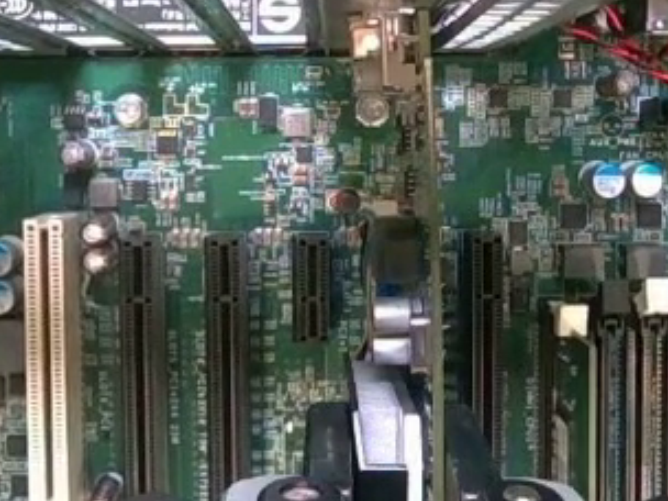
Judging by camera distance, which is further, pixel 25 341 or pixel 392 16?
pixel 25 341

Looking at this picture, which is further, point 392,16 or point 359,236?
point 359,236

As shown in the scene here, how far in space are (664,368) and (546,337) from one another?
30 millimetres

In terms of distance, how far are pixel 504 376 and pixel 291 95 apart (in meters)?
0.087

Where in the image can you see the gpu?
(392, 288)

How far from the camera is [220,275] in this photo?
20.4 cm

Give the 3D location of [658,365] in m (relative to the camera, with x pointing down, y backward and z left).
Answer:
(0.028, -0.215, -0.079)

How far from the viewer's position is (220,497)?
0.217m

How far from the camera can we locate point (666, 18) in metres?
0.192

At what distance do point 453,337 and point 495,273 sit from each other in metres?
0.020

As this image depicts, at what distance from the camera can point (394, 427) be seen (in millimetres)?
136

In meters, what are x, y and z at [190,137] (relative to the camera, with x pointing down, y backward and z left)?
(-0.028, -0.209, 0.035)

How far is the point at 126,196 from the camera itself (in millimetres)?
211

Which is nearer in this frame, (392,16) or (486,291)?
(392,16)

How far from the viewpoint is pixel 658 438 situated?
0.219 m

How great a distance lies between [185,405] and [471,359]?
0.070 metres

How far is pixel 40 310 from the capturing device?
0.657 feet

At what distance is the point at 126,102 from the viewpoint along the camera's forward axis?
0.680 ft
